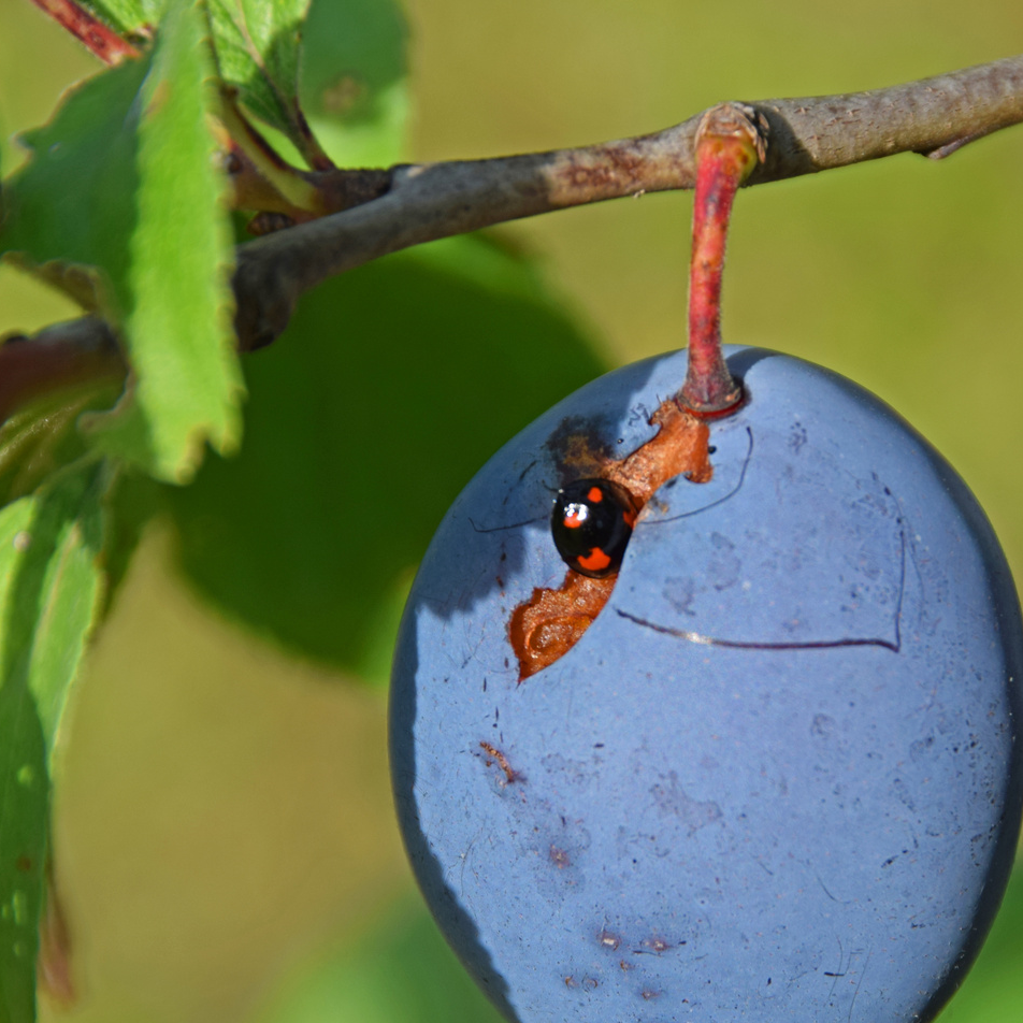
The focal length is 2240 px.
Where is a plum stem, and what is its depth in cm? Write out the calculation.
Pixel: (711, 229)
Edge pixels: (701, 415), (729, 102)
Apparent size = √((729 − 701)² + (415 − 102)²) = 314 px
True size ≈ 1.5 cm
Distance from the camera = focal length × true size ÷ apparent size = 2240 × 1.5 ÷ 314 = 10.7 cm
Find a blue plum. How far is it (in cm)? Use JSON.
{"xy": [722, 749], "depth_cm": 10.5}
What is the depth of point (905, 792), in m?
0.107
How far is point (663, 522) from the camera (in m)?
0.106
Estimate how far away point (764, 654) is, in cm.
10.5
